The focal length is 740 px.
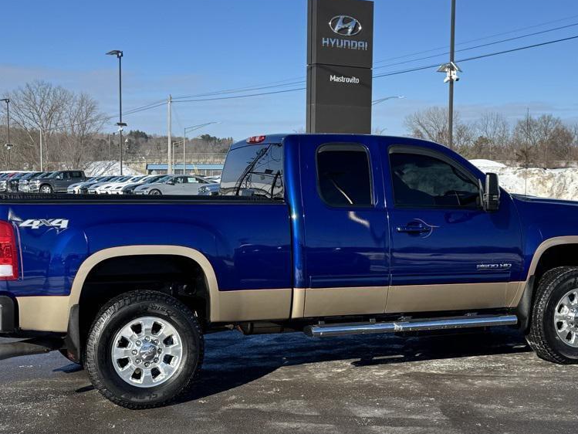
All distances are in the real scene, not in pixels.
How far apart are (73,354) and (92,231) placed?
95cm

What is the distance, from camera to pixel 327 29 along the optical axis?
21406mm

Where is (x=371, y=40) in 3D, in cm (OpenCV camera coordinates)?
(244, -520, 2215)

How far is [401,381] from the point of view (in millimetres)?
6338

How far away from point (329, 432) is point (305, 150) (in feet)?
7.74

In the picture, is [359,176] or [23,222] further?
[359,176]

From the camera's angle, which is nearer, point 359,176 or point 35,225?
point 35,225

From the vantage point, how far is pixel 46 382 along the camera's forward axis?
647cm

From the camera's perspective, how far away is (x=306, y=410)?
558 centimetres

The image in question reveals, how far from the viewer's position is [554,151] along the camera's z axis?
70.2m

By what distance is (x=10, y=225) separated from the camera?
17.2 ft

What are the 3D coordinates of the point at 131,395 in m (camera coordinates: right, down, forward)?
(-1.18, 1.33, 5.56)

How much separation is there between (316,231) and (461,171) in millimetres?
1619

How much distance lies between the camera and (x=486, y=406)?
18.3 ft

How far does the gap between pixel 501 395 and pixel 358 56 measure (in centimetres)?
1711

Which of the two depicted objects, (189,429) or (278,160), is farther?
(278,160)

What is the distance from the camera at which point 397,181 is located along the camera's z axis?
6.42 meters

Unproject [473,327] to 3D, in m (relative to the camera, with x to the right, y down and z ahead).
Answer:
(1.65, 0.99, 6.58)

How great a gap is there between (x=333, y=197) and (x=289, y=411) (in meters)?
1.78

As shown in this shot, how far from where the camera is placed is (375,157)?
6.42 m

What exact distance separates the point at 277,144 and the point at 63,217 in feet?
6.45
